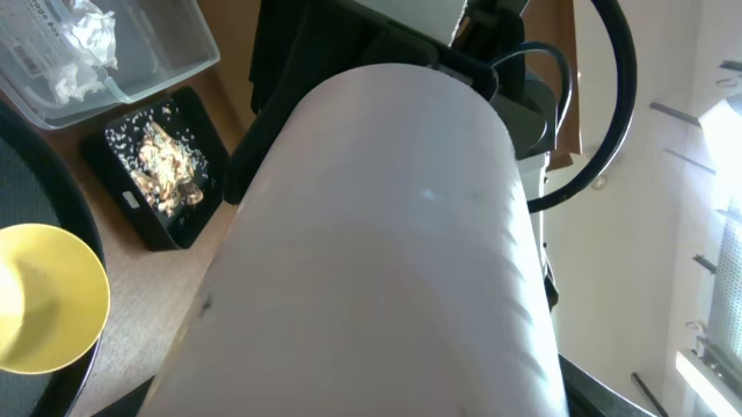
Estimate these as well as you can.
Measured at the fingertips, my distance to the bowl at <55, 294> is 0.390 m.
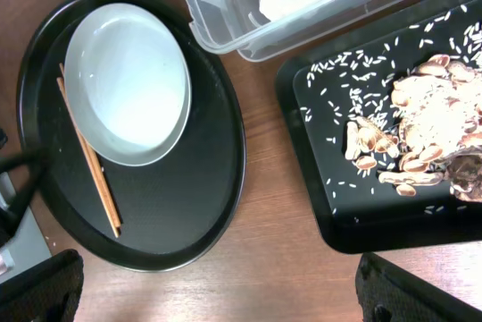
Measured at the fingertips, my distance to the black rectangular tray at <379, 220> is 0.250 m.
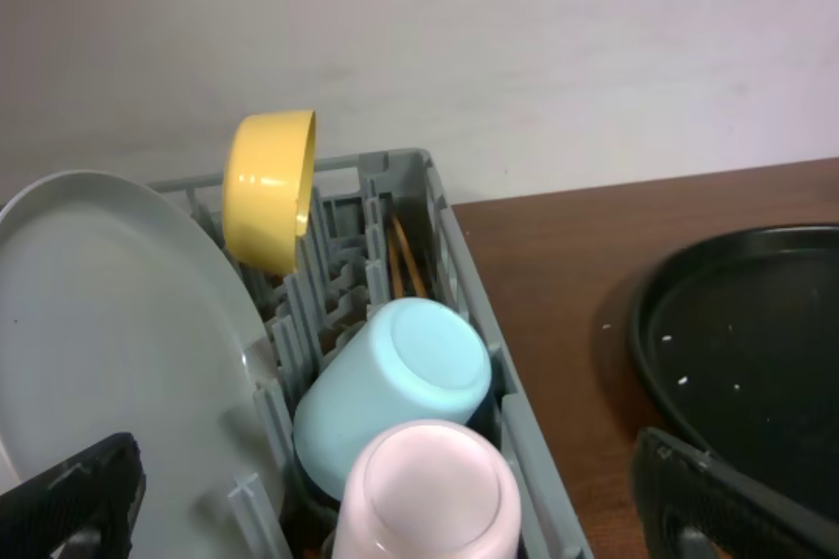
Measured at the fingertips, my distance to the white plate at <111, 336> is 0.174 m.
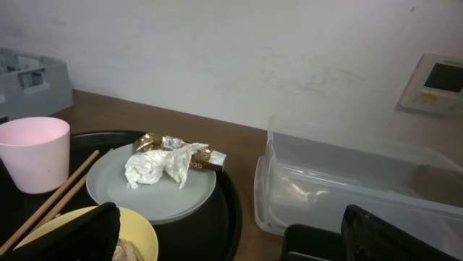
Measured at the fingertips, my distance to the pink cup at <34, 137> is 0.347 m.
